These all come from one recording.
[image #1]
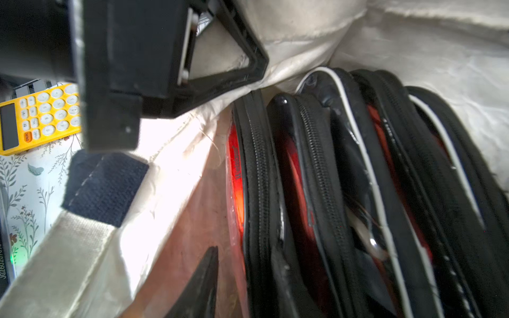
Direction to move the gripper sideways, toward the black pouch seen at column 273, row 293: right.
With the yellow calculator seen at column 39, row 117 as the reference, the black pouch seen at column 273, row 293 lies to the right in the picture.
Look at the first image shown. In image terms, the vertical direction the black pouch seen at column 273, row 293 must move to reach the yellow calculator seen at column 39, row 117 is up.
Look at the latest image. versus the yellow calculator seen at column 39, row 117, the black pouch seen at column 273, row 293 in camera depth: closer
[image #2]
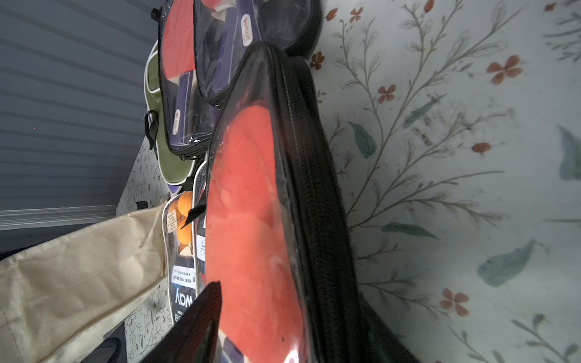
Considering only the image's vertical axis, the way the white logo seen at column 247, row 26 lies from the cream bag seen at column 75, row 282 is up.
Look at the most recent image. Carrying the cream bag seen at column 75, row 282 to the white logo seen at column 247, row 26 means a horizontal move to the right in the frame.
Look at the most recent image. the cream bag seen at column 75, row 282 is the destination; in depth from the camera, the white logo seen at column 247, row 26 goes farther
